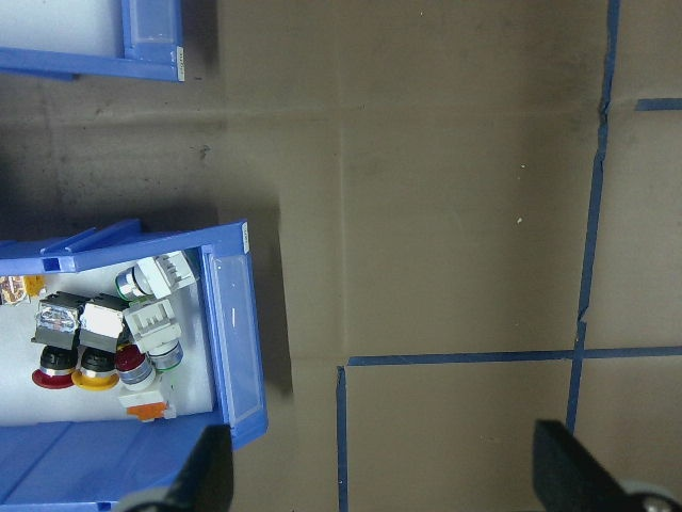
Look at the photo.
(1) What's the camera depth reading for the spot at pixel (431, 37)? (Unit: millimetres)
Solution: About 420 mm.
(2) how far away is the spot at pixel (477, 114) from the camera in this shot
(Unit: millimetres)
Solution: About 436 mm.
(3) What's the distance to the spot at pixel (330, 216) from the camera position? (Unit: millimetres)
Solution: About 457 mm.
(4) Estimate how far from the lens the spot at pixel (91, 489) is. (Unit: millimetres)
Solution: About 385 mm.
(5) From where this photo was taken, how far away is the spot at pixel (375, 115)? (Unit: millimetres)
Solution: About 435 mm.
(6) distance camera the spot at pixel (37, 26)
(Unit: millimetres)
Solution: About 383 mm.
